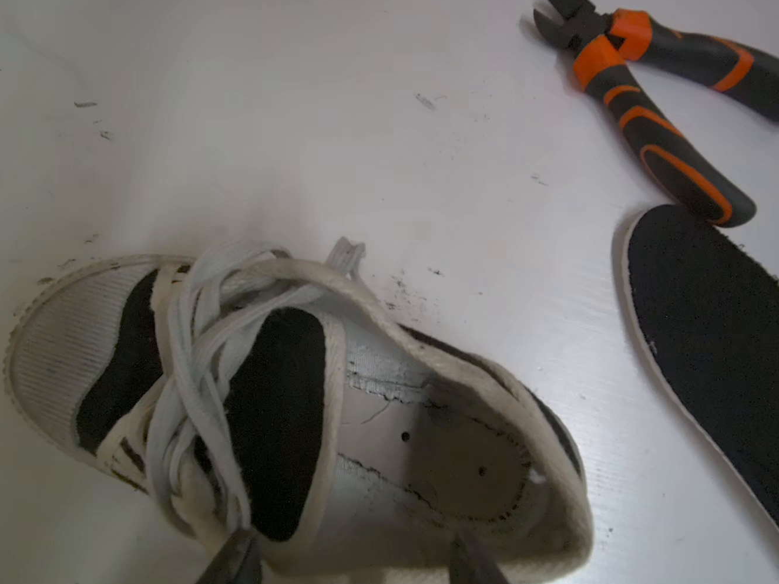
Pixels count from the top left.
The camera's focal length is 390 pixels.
What is the remaining forward travel for the fingers to reach the pliers @ column 613, row 48 (cm)?
Answer:
Approx. 19.2 centimetres.
Which direction and how far sideways to align the fingertips with the pliers @ column 613, row 48 (cm)?
Answer:
Right by 14.1 centimetres.
The pliers @ column 613, row 48: does the gripper go up or down in its camera picture to point straight at it?
Answer:
Up.
